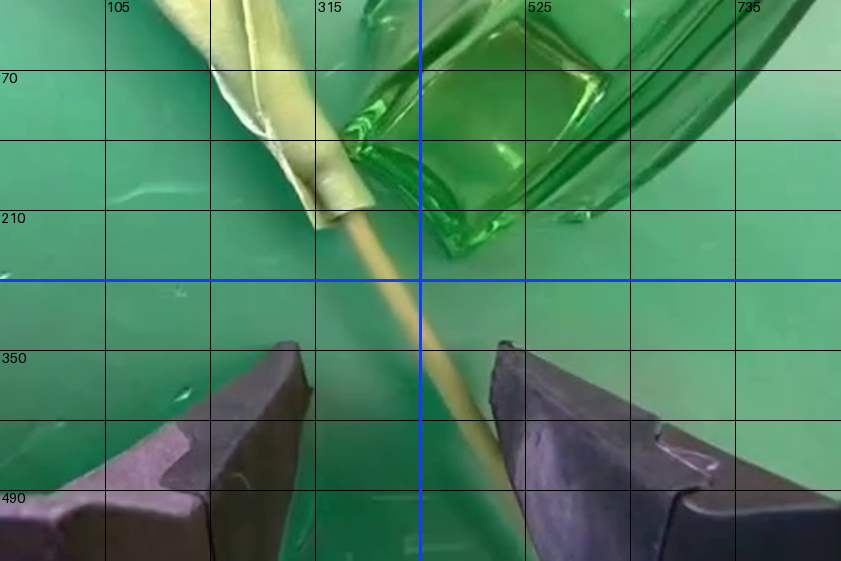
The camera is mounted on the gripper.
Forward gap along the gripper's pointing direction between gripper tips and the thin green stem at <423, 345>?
0.005 m
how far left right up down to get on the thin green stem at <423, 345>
0.005 m to the right, 0.002 m up
